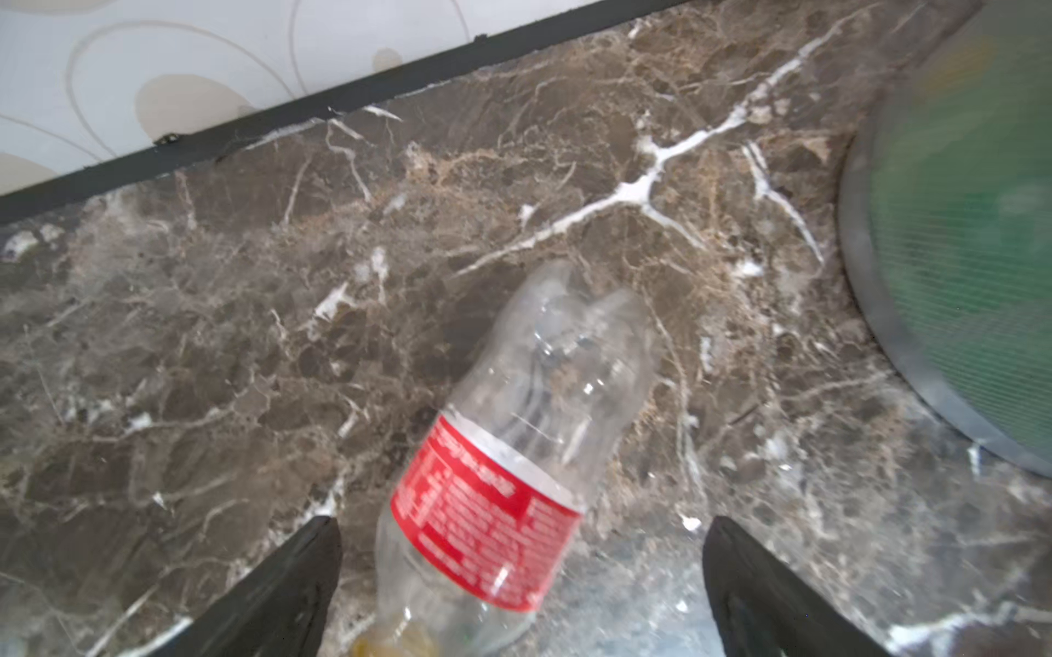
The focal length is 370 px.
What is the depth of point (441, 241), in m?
0.18
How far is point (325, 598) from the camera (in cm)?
8.7
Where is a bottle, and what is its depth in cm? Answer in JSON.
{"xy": [498, 484], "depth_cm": 10.5}
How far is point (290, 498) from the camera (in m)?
0.16
